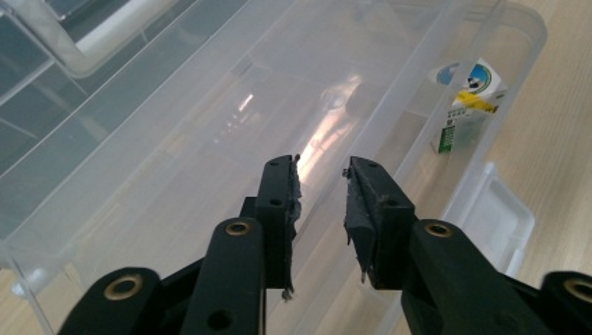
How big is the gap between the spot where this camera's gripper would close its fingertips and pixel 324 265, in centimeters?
15.5

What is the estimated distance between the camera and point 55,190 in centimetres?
28.3

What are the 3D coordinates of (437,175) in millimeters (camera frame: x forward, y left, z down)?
(272, -127, 7)

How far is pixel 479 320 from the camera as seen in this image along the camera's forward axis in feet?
0.158

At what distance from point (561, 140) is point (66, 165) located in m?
0.449

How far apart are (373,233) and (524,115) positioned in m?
0.284

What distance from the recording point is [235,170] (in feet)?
0.892

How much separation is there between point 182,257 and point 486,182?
0.741 ft

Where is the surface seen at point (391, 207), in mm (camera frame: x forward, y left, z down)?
(74, -23, 10)

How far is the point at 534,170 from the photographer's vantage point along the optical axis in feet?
0.818

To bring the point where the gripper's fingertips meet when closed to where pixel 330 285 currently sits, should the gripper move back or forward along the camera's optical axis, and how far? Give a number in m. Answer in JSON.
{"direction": "forward", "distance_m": 0.127}

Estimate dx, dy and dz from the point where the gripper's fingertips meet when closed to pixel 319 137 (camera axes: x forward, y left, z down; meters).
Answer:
(0.164, -0.011, -0.035)

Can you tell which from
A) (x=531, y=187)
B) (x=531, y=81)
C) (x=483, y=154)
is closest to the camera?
(x=483, y=154)

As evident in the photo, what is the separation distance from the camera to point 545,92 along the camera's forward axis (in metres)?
0.285

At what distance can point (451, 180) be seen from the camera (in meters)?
0.265

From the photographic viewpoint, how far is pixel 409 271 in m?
0.074

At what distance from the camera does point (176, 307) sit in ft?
0.212

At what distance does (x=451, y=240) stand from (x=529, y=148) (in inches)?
10.16

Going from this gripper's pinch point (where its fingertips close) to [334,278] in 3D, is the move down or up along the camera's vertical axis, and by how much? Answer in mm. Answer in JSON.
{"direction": "down", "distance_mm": 81}

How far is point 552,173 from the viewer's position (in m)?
0.244

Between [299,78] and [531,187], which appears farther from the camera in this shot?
[299,78]

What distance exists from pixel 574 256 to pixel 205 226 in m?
0.277

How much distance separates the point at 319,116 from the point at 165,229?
0.171 meters

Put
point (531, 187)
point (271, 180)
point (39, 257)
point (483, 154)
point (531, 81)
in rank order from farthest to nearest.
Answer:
point (531, 81)
point (39, 257)
point (531, 187)
point (483, 154)
point (271, 180)

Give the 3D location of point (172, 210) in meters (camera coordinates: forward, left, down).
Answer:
(0.269, 0.110, 0.038)
